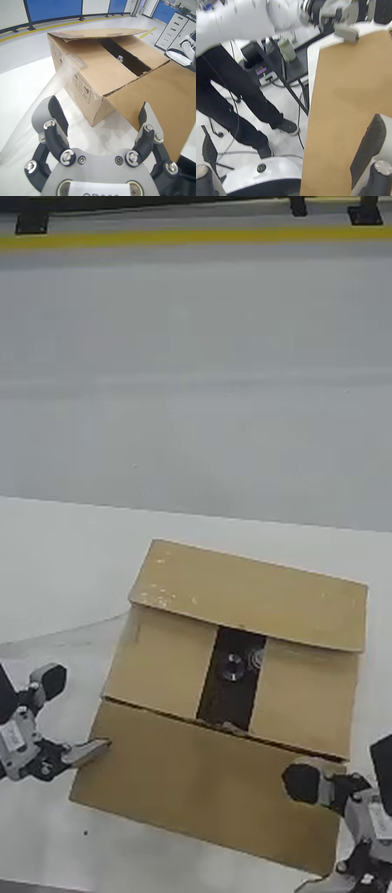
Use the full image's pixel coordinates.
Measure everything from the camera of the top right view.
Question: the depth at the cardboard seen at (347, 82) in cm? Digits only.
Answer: 24.5

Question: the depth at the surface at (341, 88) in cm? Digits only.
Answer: 24.5

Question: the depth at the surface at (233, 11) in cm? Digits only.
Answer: 40.5

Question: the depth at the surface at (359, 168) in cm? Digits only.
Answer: 8.5

